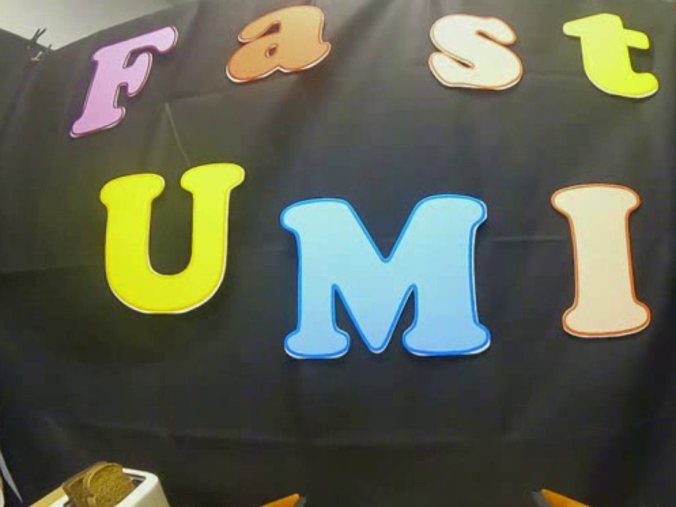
does the point at column 106, row 375 sit further than 100 centimeters away from the lens -> No
What distance is the point at column 565, row 95 from the camera at? A rough figure will do. -> The point at column 565, row 95 sits about 72 centimeters away.
Say which is nearer to the lens: the point at column 410, row 475 or the point at column 138, row 408. -> The point at column 410, row 475 is closest.
What's the distance from my viewpoint to the point at column 291, row 211? A rough figure will do. -> 77 centimeters or so.
How far away does the point at column 218, row 345 sit from the point where this was shot? A rough figure will do. -> The camera is 76 centimeters from the point at column 218, row 345.
